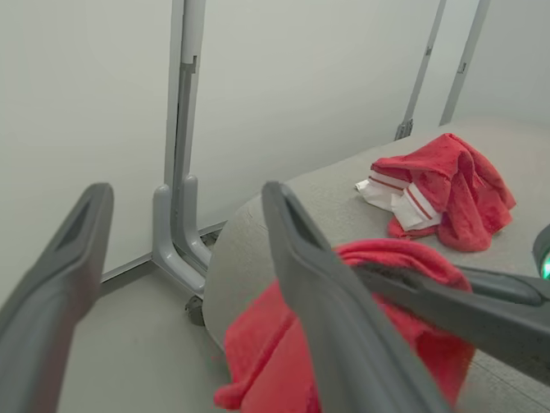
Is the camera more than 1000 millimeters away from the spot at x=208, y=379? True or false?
false

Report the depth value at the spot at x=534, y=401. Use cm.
39 centimeters

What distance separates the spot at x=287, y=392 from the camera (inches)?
6 inches

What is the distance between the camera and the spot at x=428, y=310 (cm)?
16 centimeters

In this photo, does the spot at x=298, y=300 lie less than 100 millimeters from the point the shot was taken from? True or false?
true

